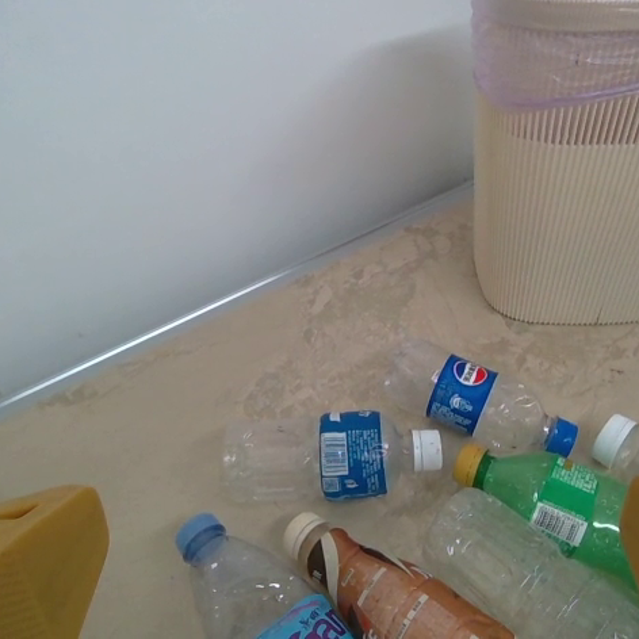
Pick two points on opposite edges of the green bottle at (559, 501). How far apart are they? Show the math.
Real size ≈ 5.1 cm
Endpoints: (542, 532), (580, 465)
Apparent size = √((580 − 542)² + (532 − 465)²) = 77 px
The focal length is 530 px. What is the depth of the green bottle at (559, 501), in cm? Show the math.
Depth = focal length × real size / apparent size = 530 × 5.1 / 77 = 35.1 cm
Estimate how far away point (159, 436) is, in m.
0.471
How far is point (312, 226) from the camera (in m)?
0.746
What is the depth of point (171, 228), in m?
0.623
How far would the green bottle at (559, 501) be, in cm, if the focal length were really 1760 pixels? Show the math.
Depth = focal length × real size / apparent size = 1760 × 5.1 / 77 = 116.6 cm
